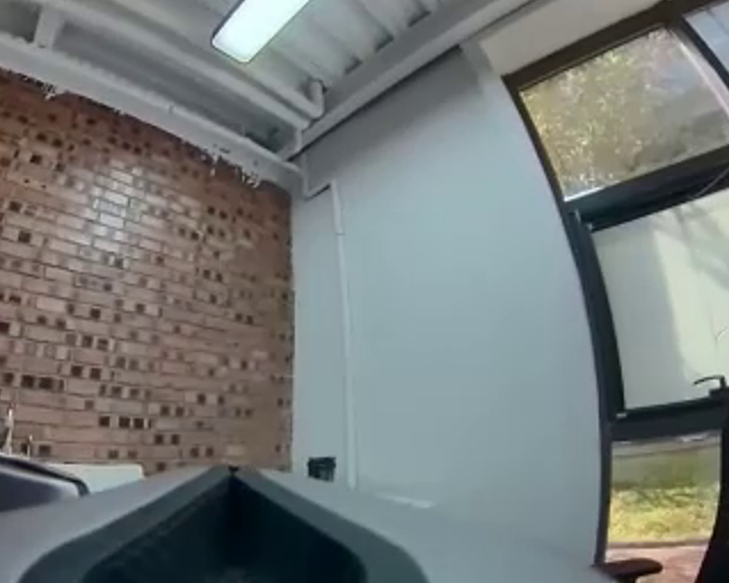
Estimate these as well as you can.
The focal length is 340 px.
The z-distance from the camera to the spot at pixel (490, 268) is 1.350 m.
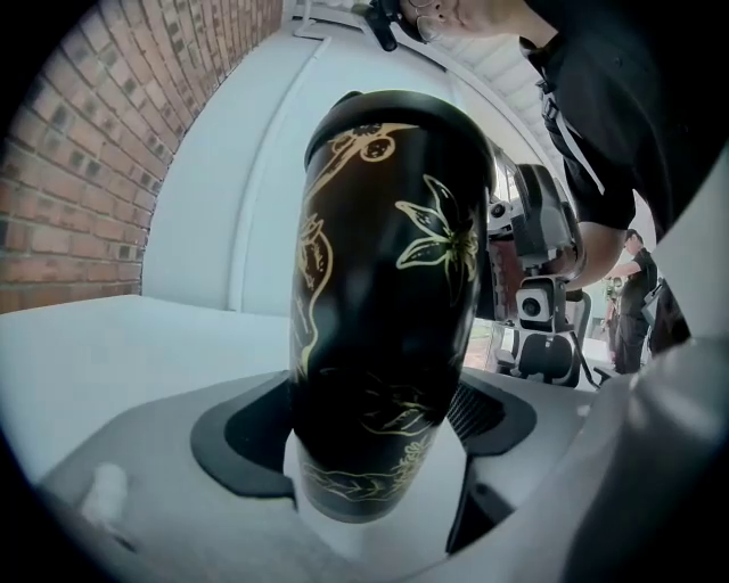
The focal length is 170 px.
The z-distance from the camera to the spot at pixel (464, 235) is 0.068 m.
